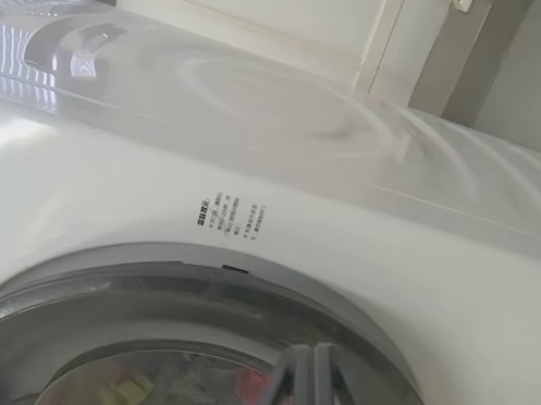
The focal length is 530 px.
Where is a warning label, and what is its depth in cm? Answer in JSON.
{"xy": [232, 213], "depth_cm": 37.0}
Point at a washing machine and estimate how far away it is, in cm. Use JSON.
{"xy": [86, 208], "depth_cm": 36.9}
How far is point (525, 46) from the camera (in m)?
0.892
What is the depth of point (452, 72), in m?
0.991
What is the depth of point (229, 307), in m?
0.356
